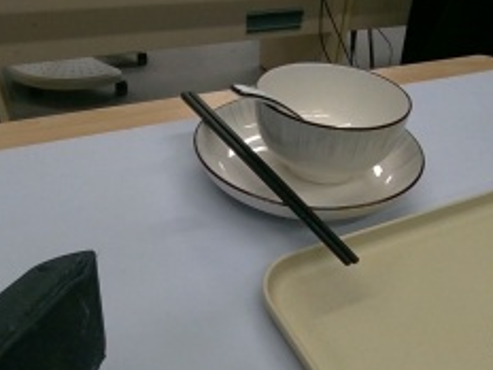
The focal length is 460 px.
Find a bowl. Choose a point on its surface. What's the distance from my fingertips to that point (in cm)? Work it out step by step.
Where the fingertips would meet: pixel (292, 275), depth ≈ 11.4 cm
Bowl: pixel (351, 105), depth ≈ 37.5 cm
Forward = object depth − fingertip depth = 37.5 − 11.4 = 26.1 cm
Right of the fingertips ≈ 7.0 cm
Down from the fingertips ≈ -12.1 cm
Distance = √(forward² + right² + down²) = √(26.1² + 7.0² + (-12.1)²) = 29.6 cm
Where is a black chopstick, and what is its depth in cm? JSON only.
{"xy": [330, 234], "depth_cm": 27.0}
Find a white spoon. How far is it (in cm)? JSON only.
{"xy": [245, 90], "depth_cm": 29.3}
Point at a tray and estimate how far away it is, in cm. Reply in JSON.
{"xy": [385, 322], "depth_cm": 26.8}
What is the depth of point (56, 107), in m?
1.701
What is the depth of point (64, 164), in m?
0.377
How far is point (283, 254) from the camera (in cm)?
31.0
